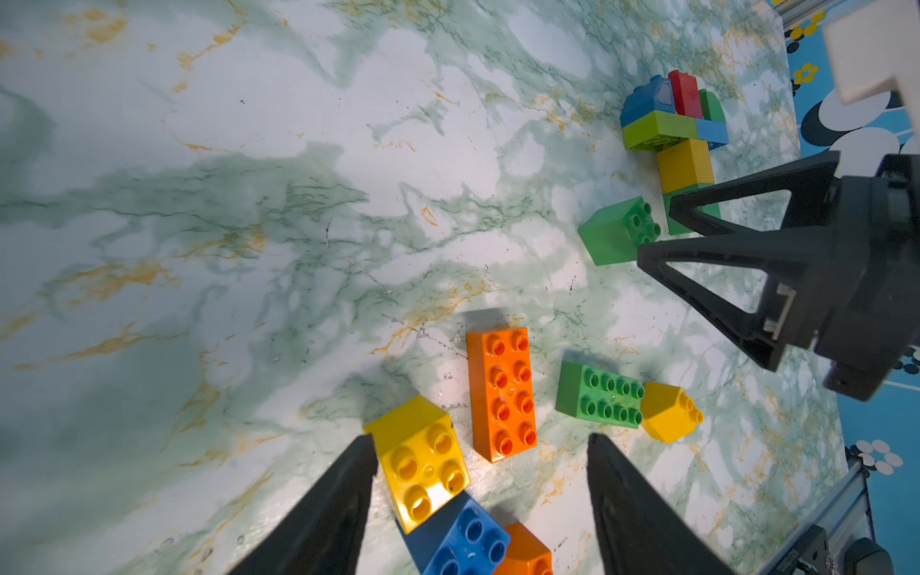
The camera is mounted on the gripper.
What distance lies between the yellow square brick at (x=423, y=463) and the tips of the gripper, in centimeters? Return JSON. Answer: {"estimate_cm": 5.0}
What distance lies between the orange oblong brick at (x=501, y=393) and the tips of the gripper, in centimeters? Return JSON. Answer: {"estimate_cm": 8.6}
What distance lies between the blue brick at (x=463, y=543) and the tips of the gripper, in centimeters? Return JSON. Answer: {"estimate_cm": 7.4}
